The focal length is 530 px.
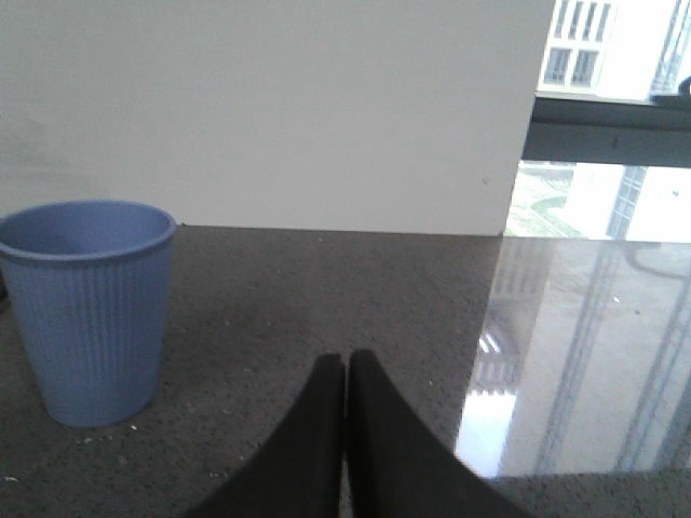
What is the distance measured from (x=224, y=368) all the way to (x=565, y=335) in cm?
27.8

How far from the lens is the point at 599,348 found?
42.8 cm

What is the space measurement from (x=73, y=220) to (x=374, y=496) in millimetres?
286

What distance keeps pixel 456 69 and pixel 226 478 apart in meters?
0.457

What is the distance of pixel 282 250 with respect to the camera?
54.7 centimetres

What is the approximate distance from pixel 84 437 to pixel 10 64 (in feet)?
1.279

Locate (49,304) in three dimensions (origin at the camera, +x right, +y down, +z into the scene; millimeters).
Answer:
(-139, 26, 246)

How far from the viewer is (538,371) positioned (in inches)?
15.28

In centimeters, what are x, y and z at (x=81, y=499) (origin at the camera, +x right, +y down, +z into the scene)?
(-12.5, 11.7, 24.7)

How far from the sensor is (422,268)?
0.539 metres

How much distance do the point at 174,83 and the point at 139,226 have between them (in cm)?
26.5

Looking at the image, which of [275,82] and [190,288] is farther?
[275,82]

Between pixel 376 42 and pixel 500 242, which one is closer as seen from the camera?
pixel 376 42

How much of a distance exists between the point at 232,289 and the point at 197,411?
16.2cm

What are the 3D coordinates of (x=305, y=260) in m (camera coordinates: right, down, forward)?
(-0.045, 0.013, 0.529)

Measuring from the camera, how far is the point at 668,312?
0.501 metres

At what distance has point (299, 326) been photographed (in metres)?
0.414

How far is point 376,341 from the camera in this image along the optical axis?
40.2 cm

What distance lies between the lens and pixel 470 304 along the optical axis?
0.477 m

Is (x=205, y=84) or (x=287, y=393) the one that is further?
(x=205, y=84)

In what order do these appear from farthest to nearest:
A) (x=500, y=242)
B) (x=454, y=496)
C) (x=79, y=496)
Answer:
(x=500, y=242), (x=79, y=496), (x=454, y=496)

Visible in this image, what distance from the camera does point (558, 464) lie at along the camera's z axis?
0.301 meters

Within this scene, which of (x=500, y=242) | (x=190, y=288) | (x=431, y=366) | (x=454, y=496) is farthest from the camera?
(x=500, y=242)
